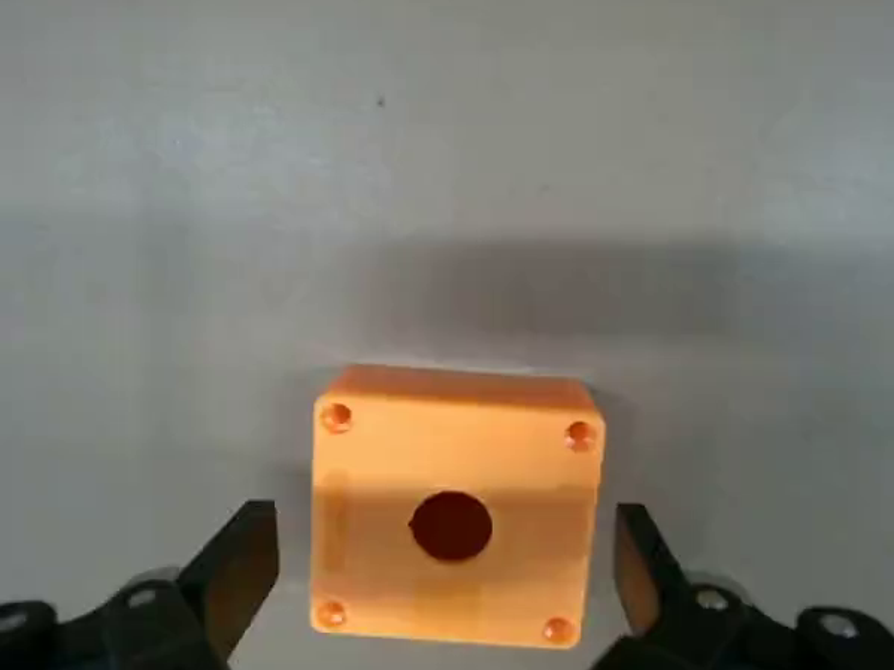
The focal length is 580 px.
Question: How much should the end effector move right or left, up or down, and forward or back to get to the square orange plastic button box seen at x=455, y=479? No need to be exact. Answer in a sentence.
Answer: In the end effector's own frame, reaching the square orange plastic button box takes a move of 0 centimetres right, 1 centimetre up and 0 centimetres back.

